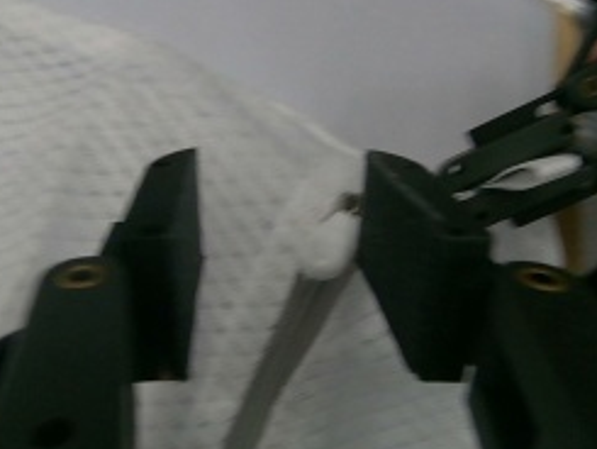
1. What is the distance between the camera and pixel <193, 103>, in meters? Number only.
0.187
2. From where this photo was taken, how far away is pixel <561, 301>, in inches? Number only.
2.9
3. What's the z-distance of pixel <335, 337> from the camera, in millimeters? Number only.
169
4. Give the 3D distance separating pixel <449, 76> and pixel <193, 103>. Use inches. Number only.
5.2
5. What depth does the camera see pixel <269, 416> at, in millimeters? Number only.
156
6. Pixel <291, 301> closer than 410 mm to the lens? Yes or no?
yes
